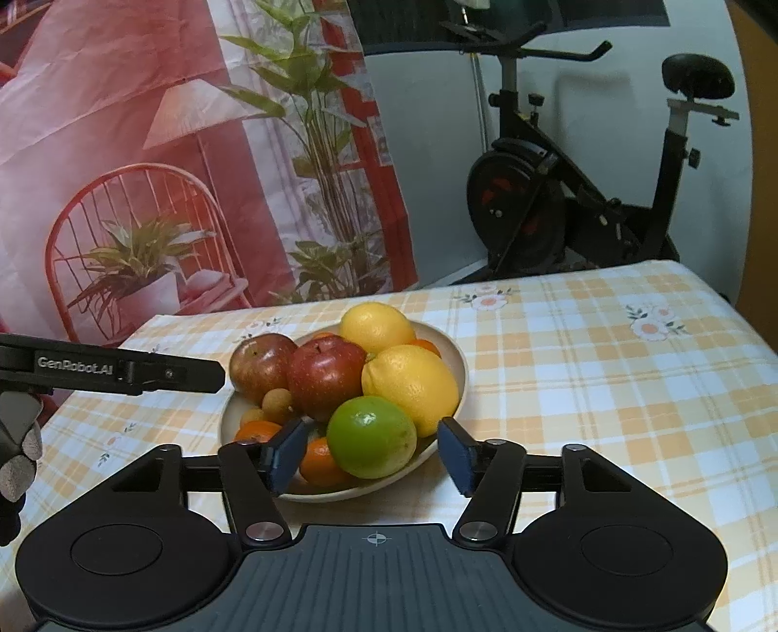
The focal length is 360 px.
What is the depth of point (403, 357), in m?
0.217
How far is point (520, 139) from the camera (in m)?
0.998
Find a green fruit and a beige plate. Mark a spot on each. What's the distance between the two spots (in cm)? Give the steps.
Green fruit: at (371, 437), depth: about 18.0 cm
Beige plate: at (422, 453), depth: about 19.5 cm
Offset in the image plane: about 3.2 cm
Depth offset = 19.5 - 18.0 = 1.5 cm
Total distance = sqrt(offset in the image plane^2 + depth offset^2) = sqrt(3.2^2 + 1.5^2) = 3.5 cm
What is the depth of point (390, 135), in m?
1.197
